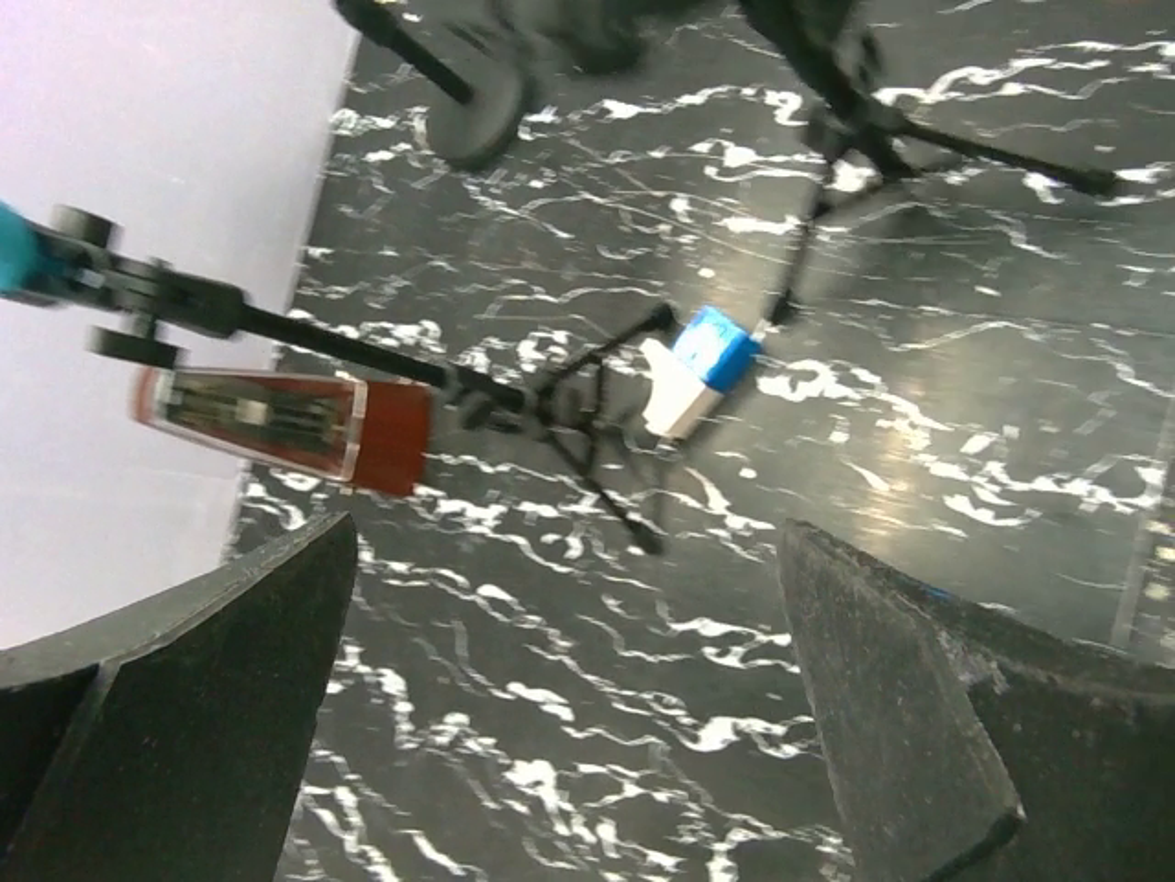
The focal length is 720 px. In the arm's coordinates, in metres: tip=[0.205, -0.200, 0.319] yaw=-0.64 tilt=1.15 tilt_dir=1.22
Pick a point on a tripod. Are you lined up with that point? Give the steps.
Tripod: pixel (63, 265)
Spot straight below the gripper: (859, 568)
Gap right in the image ≈ -0.190 m
Gap up in the image ≈ 0.096 m
Image right, in the arm's axes = (cos(yaw), sin(yaw)) = (cos(-0.64), sin(-0.64)) = (0.802, -0.597)
Image up, in the arm's axes = (-sin(yaw), cos(yaw)) = (0.597, 0.802)
Move = gap right × image right + gap up × image up = -0.190 × (0.802, -0.597) + 0.096 × (0.597, 0.802) = (-0.095, 0.190) m
Target = tip + move = (0.205, -0.200) + (-0.095, 0.190) = (0.110, -0.010) m
Distance to move = √((-0.095)² + 0.190²) = 0.212 m
Lined up (within 0.02 m)? 0.212 ≥ 0.02, so no
